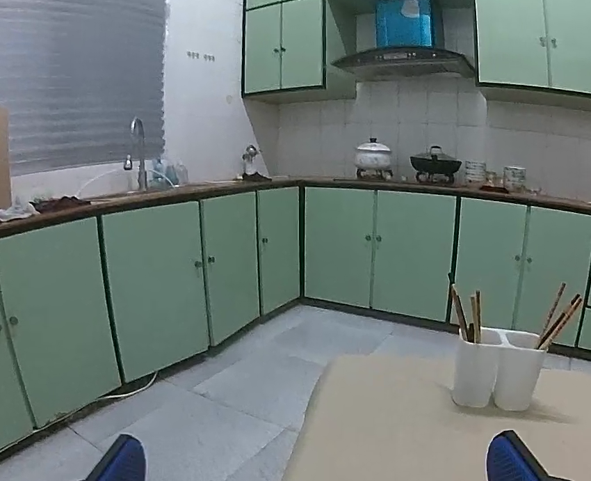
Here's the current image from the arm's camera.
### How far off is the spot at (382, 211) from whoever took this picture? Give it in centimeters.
I'd say 232.9 centimeters.

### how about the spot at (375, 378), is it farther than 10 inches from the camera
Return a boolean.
true

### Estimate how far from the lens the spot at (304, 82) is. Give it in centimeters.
It's about 257.6 centimeters away.

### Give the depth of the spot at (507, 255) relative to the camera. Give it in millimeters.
About 1977 millimeters from the camera.

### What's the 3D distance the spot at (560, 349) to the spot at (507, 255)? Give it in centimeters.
My estimate is 57.4 centimeters.

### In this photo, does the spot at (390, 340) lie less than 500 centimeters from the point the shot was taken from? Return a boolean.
true

